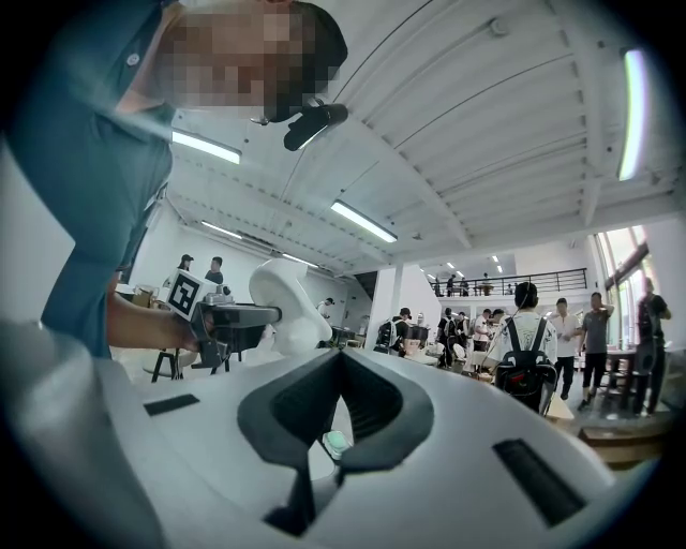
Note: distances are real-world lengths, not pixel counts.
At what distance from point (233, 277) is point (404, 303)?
483.9 cm

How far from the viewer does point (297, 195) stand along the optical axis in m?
2.406

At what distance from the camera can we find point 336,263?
4.734 m

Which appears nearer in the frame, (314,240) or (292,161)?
(292,161)

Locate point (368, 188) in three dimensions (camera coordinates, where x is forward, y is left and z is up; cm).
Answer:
(198.8, -32.5, 110.8)

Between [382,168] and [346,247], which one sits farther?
[346,247]

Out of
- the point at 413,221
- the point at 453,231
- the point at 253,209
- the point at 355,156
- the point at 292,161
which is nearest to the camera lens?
the point at 355,156

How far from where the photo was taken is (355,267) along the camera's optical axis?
14.848 ft

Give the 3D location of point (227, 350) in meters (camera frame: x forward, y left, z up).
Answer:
(0.208, 0.181, -0.122)

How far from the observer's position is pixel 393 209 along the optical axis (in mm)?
2282

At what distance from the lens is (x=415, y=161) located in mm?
1424

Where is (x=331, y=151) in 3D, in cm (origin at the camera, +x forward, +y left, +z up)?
(153.6, 12.9, 131.9)

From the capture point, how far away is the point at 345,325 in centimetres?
478.7

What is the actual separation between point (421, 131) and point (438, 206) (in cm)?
93.6

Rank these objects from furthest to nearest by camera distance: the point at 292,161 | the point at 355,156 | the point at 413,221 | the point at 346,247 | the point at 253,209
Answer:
the point at 346,247
the point at 253,209
the point at 413,221
the point at 292,161
the point at 355,156

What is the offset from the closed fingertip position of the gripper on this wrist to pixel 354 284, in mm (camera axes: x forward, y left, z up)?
(4933, -343, -340)

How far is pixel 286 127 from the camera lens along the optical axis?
127.9cm

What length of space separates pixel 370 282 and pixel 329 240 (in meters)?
1.651

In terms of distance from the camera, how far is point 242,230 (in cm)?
374.4

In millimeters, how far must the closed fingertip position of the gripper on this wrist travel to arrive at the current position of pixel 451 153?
1943

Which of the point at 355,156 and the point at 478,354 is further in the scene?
the point at 478,354

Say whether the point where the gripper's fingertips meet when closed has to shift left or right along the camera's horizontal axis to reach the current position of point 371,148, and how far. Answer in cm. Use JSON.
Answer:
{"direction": "right", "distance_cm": 26.1}

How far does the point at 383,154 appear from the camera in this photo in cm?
131.6

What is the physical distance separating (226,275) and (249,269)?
710mm

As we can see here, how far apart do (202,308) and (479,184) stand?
2.379 meters

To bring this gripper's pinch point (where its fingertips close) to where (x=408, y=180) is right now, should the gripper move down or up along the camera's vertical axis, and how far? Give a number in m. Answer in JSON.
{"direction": "up", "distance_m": 1.022}

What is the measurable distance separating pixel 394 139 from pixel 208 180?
10.206 feet
